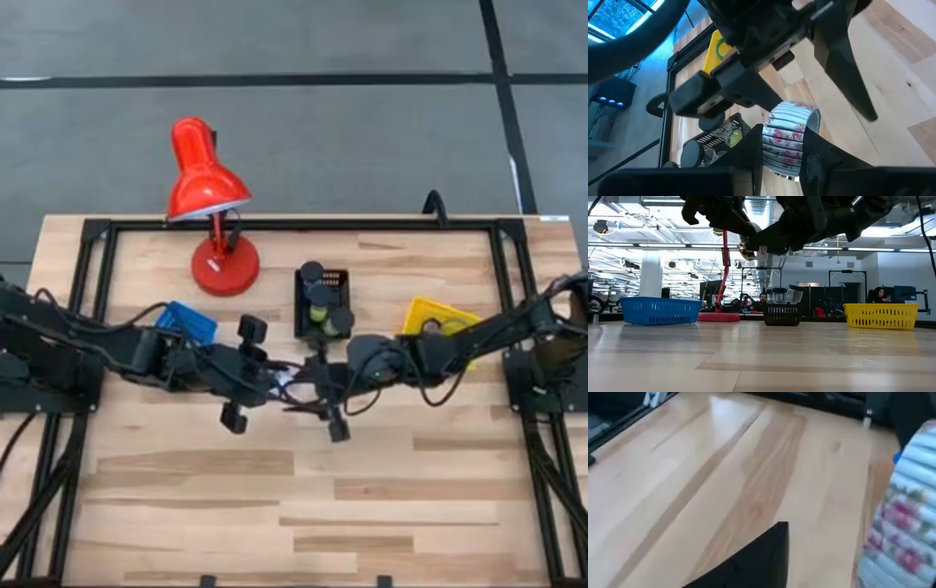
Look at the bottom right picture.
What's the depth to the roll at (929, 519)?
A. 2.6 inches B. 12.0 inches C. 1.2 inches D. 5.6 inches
A
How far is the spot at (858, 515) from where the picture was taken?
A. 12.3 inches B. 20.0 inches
A
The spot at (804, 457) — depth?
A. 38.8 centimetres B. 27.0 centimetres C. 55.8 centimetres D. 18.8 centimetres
A
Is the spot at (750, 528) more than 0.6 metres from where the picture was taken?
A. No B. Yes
A
